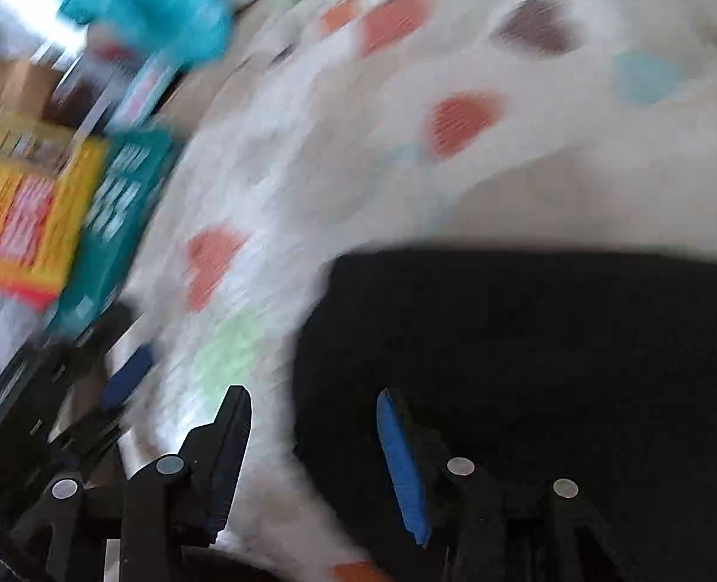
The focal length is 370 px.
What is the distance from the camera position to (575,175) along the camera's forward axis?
0.169 m

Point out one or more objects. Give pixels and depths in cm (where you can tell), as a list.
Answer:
- black pants (555, 367)
- heart-patterned quilt (377, 142): 26.6 cm

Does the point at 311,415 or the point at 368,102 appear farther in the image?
the point at 368,102

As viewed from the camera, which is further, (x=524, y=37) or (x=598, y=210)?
(x=524, y=37)

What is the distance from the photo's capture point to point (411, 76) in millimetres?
268

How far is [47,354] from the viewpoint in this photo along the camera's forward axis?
0.435 feet

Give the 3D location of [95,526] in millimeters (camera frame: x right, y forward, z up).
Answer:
(-56, 51, -52)

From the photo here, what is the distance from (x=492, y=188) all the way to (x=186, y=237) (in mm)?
309

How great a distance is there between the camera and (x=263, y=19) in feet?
1.463

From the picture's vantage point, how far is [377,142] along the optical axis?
266mm

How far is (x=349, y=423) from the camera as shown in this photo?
0.613ft

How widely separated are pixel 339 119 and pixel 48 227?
419 millimetres

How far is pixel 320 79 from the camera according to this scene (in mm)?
339

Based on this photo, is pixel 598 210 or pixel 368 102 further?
pixel 368 102

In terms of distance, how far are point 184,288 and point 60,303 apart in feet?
0.890

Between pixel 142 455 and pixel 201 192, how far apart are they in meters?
0.294

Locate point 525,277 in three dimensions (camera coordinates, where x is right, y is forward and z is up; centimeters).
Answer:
(7.8, 15.8, 0.7)

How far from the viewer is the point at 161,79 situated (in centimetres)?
45.9
